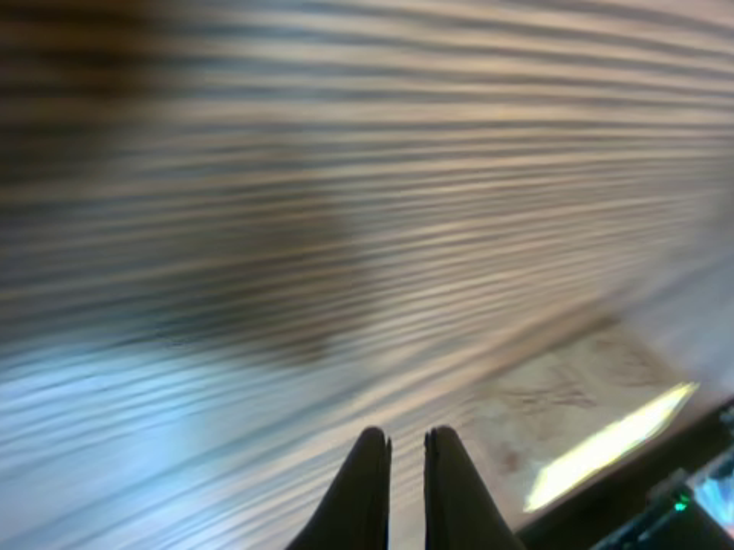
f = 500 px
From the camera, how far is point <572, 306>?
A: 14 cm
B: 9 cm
A

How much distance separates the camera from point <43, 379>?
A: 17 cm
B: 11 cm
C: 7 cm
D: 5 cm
C

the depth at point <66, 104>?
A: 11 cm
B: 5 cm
B

